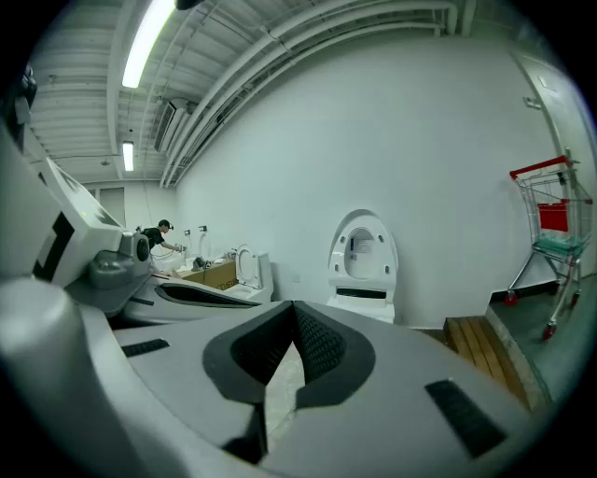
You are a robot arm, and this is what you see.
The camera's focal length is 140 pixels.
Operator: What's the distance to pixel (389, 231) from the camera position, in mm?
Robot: 758 mm
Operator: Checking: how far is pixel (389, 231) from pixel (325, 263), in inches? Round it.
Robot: 22 in
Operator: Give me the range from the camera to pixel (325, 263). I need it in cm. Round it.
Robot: 113 cm
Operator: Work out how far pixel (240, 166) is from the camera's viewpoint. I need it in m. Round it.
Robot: 1.62 m
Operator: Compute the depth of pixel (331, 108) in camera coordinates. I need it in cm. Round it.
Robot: 93 cm
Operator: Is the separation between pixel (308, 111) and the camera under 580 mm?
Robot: Nope
